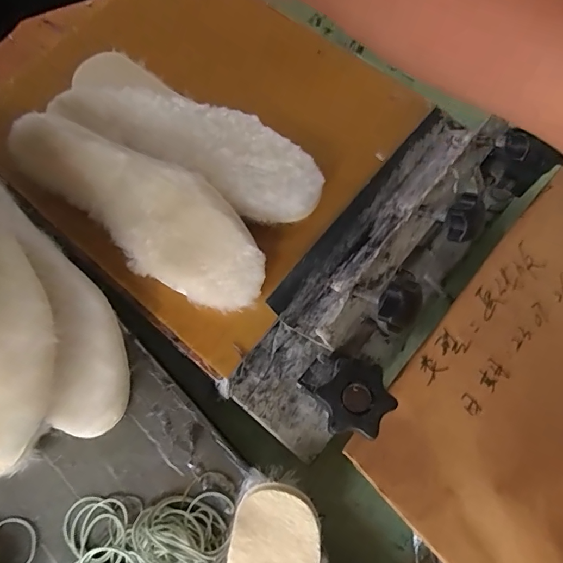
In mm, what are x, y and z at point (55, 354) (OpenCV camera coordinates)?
(-174, 56, 329)

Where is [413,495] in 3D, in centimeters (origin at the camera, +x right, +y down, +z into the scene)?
(9.1, 14.8, 29.6)

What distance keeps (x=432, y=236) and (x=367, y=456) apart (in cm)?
17.4

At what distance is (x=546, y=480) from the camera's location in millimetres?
314

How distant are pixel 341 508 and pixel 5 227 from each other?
37.4 cm

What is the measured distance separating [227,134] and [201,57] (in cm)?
16.2

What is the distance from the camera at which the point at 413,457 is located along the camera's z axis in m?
0.300

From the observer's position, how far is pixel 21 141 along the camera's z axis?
40.5 cm

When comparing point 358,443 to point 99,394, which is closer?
point 358,443

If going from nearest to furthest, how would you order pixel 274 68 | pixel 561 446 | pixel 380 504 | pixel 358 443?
pixel 358 443 → pixel 561 446 → pixel 380 504 → pixel 274 68

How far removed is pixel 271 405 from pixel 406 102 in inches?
12.85

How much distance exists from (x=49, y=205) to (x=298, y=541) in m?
0.365

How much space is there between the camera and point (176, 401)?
1.168 ft

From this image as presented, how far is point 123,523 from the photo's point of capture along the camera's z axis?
1.069 ft

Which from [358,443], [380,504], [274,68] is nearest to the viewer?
[358,443]

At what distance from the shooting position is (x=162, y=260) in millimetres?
372

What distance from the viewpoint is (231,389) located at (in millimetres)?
370

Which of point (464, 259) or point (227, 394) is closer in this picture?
point (227, 394)

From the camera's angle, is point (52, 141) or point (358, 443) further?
point (52, 141)

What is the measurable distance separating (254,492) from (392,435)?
0.113m

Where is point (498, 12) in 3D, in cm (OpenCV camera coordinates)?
(9.6, -11.9, 19.0)

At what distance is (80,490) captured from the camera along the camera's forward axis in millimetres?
343

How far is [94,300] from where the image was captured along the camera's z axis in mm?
357
